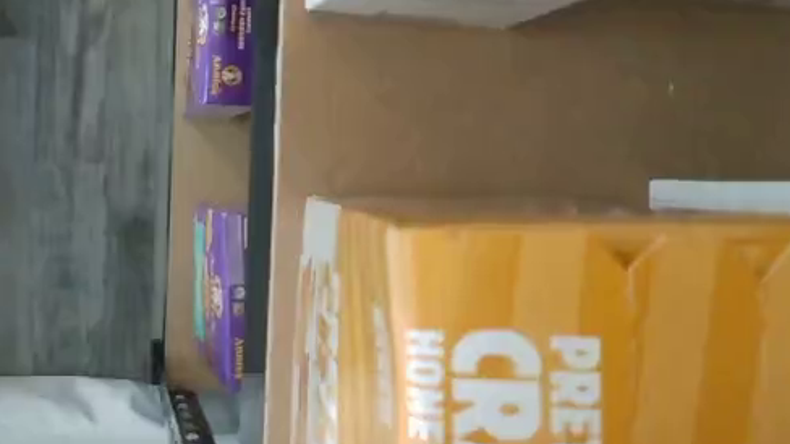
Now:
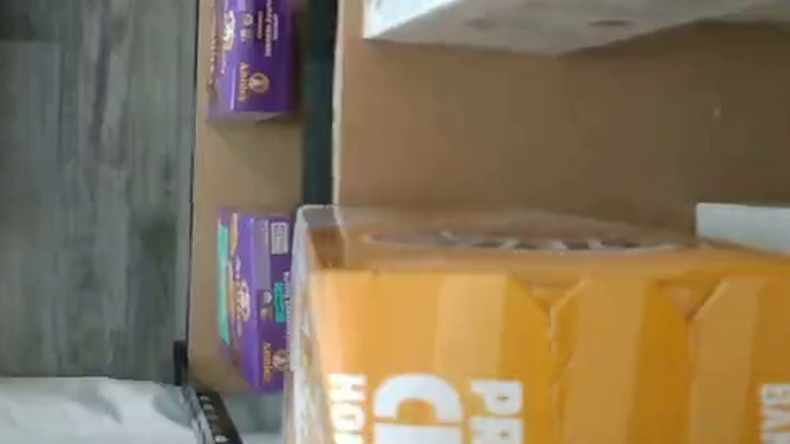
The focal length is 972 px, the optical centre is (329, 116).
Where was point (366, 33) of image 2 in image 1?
[309, 3]
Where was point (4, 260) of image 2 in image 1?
out of view
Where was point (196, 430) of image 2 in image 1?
[167, 428]
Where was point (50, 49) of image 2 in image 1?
[27, 45]
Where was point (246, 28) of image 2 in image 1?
[220, 21]
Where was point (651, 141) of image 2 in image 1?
[603, 117]
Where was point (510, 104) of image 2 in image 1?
[458, 78]
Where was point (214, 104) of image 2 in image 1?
[190, 99]
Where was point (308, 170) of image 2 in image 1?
[255, 154]
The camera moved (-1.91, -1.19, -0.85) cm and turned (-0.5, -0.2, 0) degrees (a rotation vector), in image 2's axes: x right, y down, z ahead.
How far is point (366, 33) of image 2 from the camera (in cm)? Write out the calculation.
In image 1: (309, 3)
Lens distortion: small
Corrected for the turn = (309, 3) rotated by (0.5, 0.2, 0) degrees = (312, -6)
Shift in x = 312 - 366 = -54 px
Pixels from centre = 312 - 329 = -17 px
Depth = (focal length * move right - pixels from centre * move ahead) / shift = (972 * (-1.91) - (-17) * (-0.85)) / (-54) = (-1856.52 - 14.45) / (-54) = -1870.97 / (-54) = 34.6 cm
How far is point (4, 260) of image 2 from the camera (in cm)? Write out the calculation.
In image 1: out of view, so can't triangulate
Depth by eye ~ 99.9 cm
